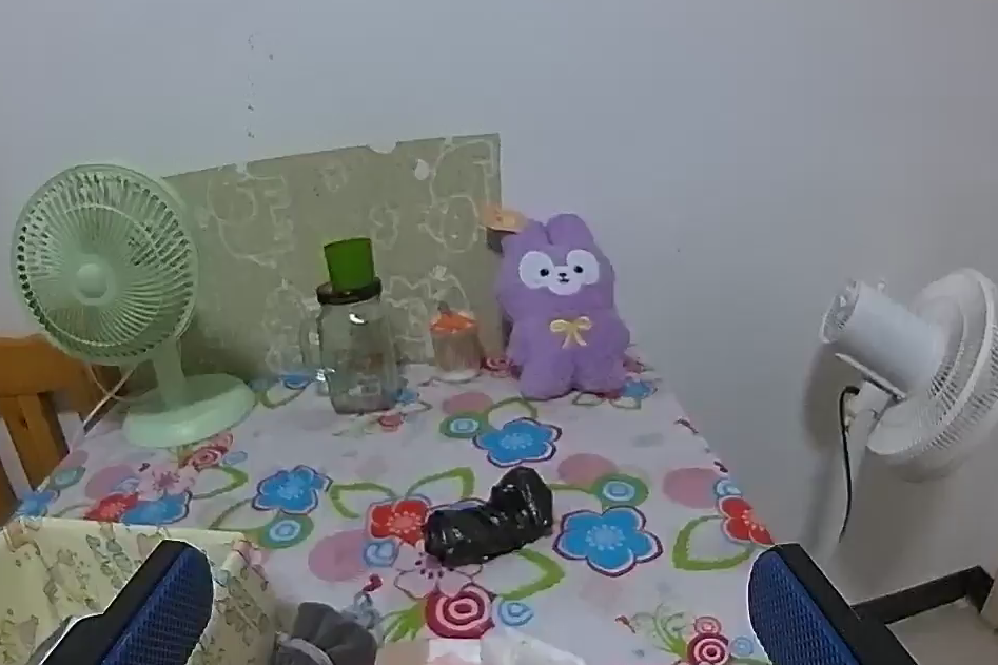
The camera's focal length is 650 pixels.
### Keeping the purple plush bunny visible while masking the white floor fan, from which side of the image should a card slide in: left or right?
Right.

### Which of the purple plush bunny or the white floor fan would come nearer the other if slid leftward in the camera's view?
The white floor fan.

